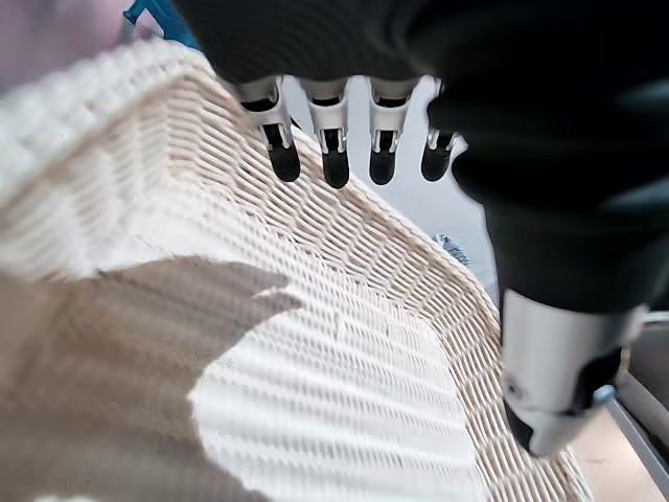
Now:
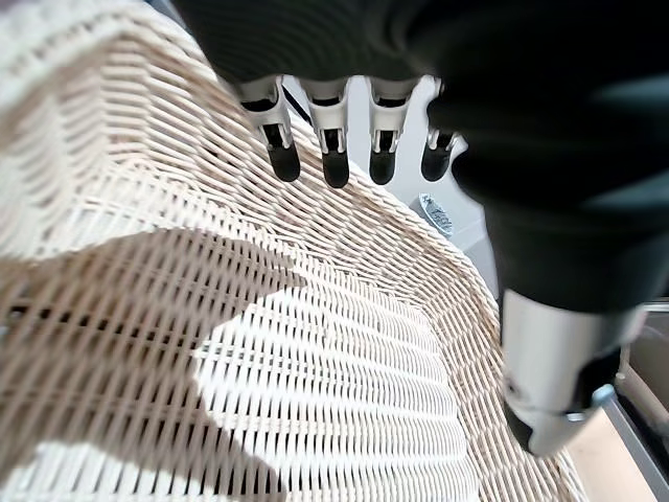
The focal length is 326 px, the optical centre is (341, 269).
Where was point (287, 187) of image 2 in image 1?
[305, 201]
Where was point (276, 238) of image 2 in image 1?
[295, 246]
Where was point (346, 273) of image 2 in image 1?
[357, 282]
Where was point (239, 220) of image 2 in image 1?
[265, 228]
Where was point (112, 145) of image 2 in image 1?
[170, 161]
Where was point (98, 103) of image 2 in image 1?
[164, 127]
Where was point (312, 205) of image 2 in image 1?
[326, 217]
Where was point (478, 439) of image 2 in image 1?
[487, 448]
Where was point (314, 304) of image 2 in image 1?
[327, 305]
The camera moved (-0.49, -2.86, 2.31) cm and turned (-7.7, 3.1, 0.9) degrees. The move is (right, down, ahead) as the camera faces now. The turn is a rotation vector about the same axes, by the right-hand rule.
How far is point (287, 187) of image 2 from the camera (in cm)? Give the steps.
Same point in image 1: (305, 201)
Lens distortion: small
Corrected for the turn = (305, 201) rotated by (7.7, -3.1, -0.9) degrees = (284, 154)
Parallax in y = 154 - 187 = -33 px
Pixels from centre = 154 - 269 = -115 px
Depth = (focal length · move down - pixels from centre · move ahead) / parallax = (326 · (-2.86) - (-115) · 2.31) / (-33) = (-932.36 - (-265.65)) / (-33) = -666.71 / (-33) = 20.2 cm
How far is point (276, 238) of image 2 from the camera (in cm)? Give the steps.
Same point in image 1: (295, 246)
Lens distortion: small
Corrected for the turn = (295, 246) rotated by (7.7, -3.1, -0.9) degrees = (275, 202)
Parallax in y = 202 - 238 = -36 px
Pixels from centre = 202 - 269 = -67 px
Depth = (focal length · move down - pixels from centre · move ahead) / parallax = (326 · (-2.86) - (-67) · 2.31) / (-36) = (-932.36 - (-154.77)) / (-36) = -777.59 / (-36) = 21.6 cm
